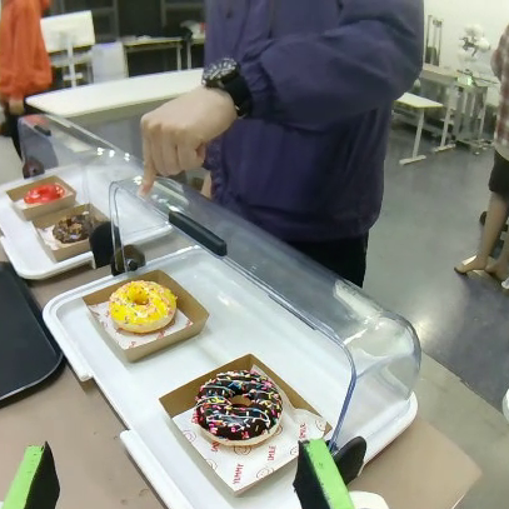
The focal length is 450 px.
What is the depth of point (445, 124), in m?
3.68
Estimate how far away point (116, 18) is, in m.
3.72
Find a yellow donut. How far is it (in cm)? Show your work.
Position in the image: (141, 305)
Endpoints: (109, 306), (175, 306)
Size in the image = 175 - 109 = 66 px
Physical size ≈ 9.1 cm
Distance = focal length × physical size / size in the image = 450 × 9.1 / 66 = 62.0 cm
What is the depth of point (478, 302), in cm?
194.0
